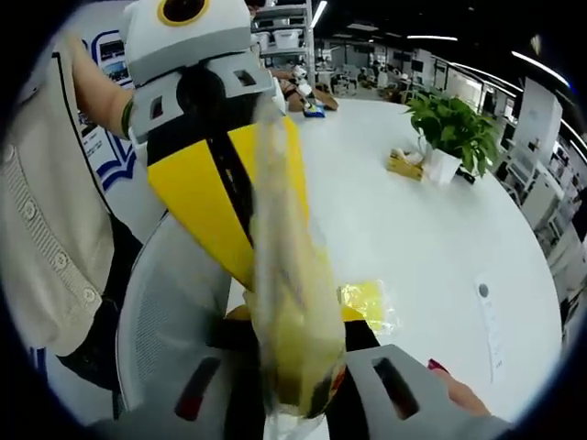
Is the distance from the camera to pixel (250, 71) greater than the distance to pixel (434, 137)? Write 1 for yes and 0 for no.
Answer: 0
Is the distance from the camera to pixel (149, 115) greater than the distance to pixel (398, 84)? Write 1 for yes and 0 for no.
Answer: 0
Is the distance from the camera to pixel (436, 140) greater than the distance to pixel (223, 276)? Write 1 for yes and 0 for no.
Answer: 1
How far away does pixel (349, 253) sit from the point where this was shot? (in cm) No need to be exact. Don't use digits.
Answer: forty-one centimetres
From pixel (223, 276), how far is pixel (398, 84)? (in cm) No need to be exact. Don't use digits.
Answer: six hundred seven centimetres
